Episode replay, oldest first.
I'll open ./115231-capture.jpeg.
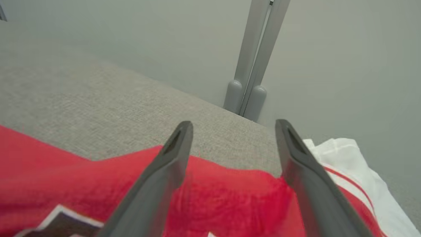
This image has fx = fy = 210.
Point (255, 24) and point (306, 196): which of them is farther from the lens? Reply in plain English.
Comparing point (306, 196) and point (255, 24), the more distant object is point (255, 24).
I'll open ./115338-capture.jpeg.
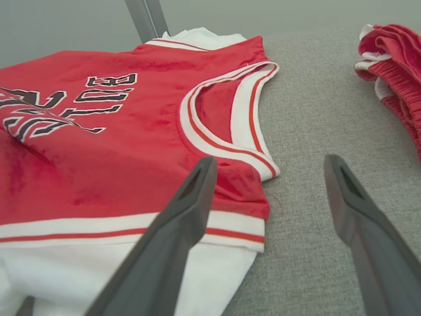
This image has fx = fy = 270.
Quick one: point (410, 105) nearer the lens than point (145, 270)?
No
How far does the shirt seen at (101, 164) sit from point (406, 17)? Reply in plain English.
The distance separating point (406, 17) and the shirt seen at (101, 164) is roughly 78.8 centimetres.
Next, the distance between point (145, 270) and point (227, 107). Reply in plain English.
A string stretched from point (145, 270) to point (227, 107) would measure 18.1 centimetres.
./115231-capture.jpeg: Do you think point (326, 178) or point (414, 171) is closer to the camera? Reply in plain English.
From the camera's viewpoint, the closer of point (326, 178) and point (414, 171) is point (326, 178).
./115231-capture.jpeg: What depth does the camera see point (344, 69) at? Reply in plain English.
The depth of point (344, 69) is 41.3 centimetres.
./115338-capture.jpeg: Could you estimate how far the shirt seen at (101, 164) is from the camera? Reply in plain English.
From where the picture was taken, the shirt seen at (101, 164) is about 18.9 centimetres away.
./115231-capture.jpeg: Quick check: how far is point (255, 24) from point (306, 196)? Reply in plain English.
distance from point (255, 24) to point (306, 196) is roughly 43.4 centimetres
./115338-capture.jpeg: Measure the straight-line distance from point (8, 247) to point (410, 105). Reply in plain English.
The distance from point (8, 247) to point (410, 105) is 24.4 centimetres.
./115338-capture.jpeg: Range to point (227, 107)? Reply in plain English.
The distance from the camera to point (227, 107) is 23.3 centimetres.
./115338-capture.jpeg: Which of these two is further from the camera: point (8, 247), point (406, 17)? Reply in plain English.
As for point (8, 247) and point (406, 17), the farther away is point (406, 17).
